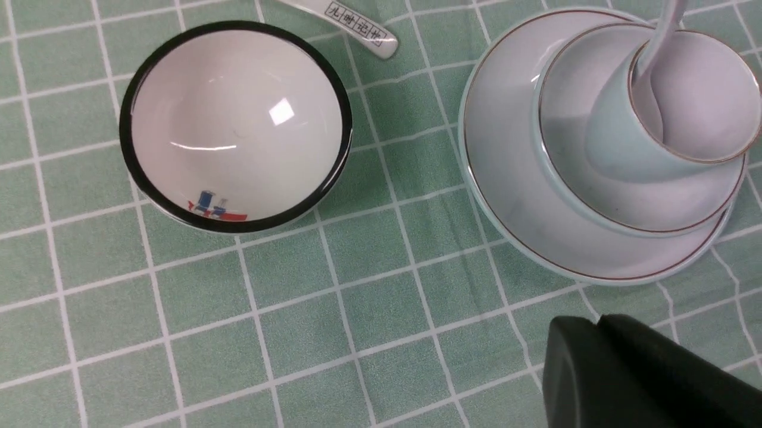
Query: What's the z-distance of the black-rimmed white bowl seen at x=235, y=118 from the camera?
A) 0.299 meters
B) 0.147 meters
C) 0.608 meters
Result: A
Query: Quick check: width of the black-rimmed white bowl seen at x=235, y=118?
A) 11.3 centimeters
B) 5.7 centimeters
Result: A
